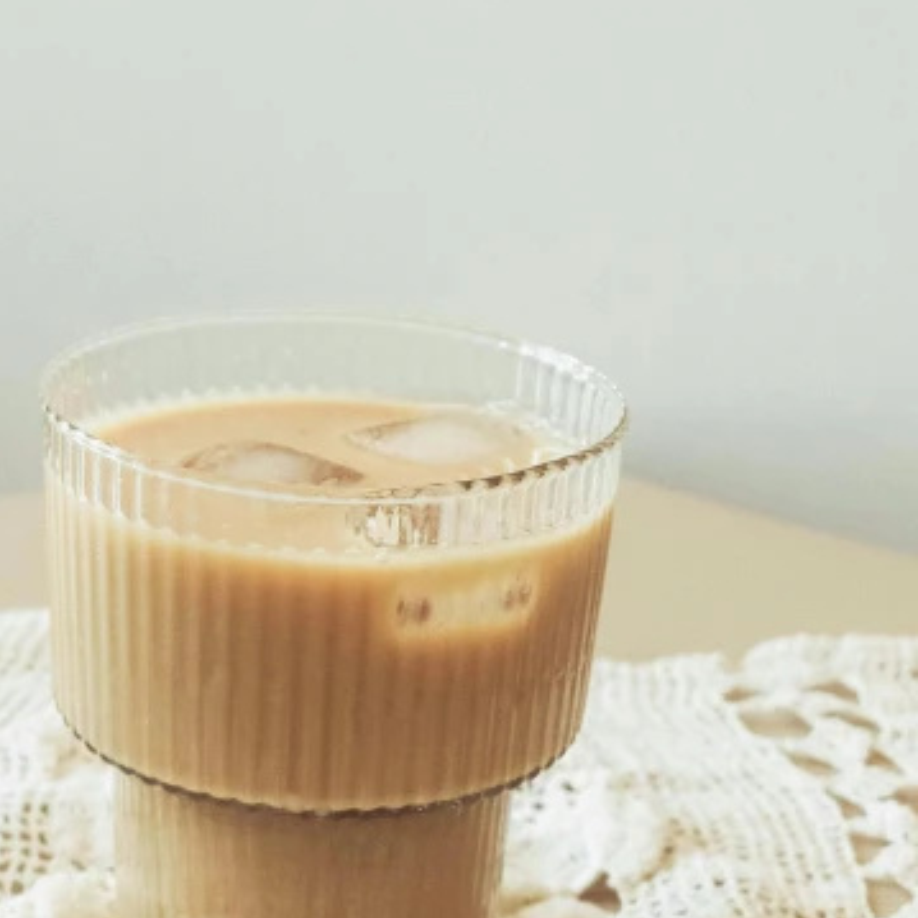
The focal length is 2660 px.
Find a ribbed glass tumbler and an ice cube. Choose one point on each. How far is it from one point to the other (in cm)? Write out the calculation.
Ribbed glass tumbler: pixel (320, 673), depth ≈ 37.7 cm
Ice cube: pixel (269, 466), depth ≈ 39.2 cm
Gap in the image plane ≈ 3.0 cm
Depth gap = 39.2 − 37.7 = 1.5 cm
Straight-line distance = √(gap in the image plane² + depth gap²) = √(3.0² + 1.5²) = 3.4 cm
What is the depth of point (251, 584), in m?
0.38
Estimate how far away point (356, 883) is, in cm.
39.3
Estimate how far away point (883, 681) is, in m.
0.51
